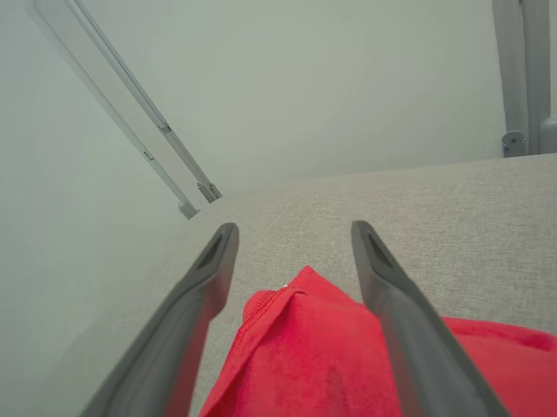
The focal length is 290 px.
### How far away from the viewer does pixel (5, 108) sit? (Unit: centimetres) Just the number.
70.1

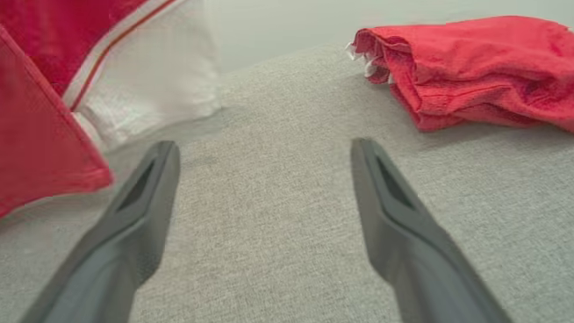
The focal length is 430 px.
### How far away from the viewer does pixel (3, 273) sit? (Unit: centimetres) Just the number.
28.8

